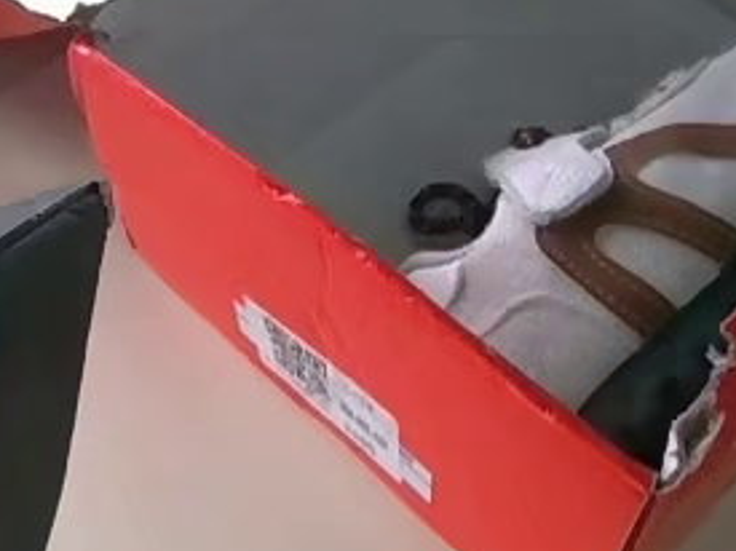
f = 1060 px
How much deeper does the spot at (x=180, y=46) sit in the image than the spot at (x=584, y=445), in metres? 0.085
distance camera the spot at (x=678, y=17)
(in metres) 0.336
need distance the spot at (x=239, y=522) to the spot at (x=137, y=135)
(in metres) 0.093
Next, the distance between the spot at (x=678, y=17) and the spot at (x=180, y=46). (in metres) 0.171
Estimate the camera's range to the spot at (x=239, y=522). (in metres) 0.253
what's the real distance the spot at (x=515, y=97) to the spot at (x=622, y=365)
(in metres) 0.138
